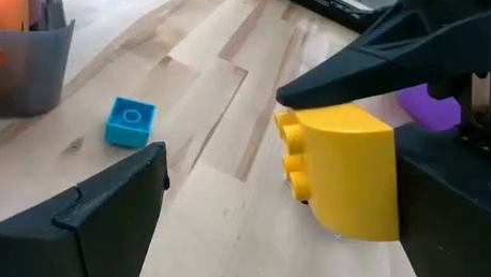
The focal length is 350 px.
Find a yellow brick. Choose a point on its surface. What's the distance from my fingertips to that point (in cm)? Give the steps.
Where the fingertips would meet: pixel (274, 155), depth ≈ 11.0 cm
Yellow brick: pixel (346, 168), depth ≈ 9.3 cm
Forward = object depth − fingertip depth = 9.3 − 11.0 = -1.7 cm
Right of the fingertips ≈ 1.8 cm
Down from the fingertips ≈ 0.1 cm
Distance = √(forward² + right² + down²) = √((-1.7)² + 1.8² + 0.1²) = 2.5 cm
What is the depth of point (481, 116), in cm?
13.6
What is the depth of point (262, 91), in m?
0.395
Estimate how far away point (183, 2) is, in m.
0.489
